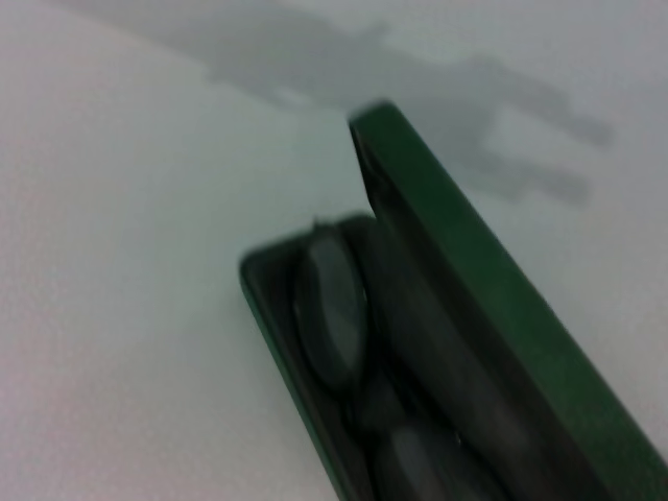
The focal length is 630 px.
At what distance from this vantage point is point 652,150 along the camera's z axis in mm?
324

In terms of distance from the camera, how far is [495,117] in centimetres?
32.5

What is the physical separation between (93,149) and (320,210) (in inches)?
4.18

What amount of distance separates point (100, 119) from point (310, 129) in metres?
0.097

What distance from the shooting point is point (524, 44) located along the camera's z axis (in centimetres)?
35.8

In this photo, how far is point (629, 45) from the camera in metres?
0.366

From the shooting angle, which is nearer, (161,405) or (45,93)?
(161,405)

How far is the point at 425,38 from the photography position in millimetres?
351

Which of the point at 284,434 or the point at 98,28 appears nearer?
the point at 284,434

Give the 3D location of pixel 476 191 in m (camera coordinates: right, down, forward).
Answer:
(0.064, -0.029, 0.298)

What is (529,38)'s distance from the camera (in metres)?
0.361

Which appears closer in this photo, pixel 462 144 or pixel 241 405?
pixel 241 405

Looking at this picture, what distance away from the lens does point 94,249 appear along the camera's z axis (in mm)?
259

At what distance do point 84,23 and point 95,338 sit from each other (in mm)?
179

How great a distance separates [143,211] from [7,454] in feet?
0.348

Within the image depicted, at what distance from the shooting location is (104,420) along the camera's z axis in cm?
22.6

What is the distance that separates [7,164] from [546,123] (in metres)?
0.257

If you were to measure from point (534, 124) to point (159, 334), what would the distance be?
0.693 feet

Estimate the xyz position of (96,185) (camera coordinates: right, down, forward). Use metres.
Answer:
(-0.106, -0.029, 0.277)

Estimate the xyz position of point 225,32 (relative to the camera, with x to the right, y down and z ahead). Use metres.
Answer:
(-0.061, -0.116, 0.335)

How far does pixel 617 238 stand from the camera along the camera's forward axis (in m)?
0.292
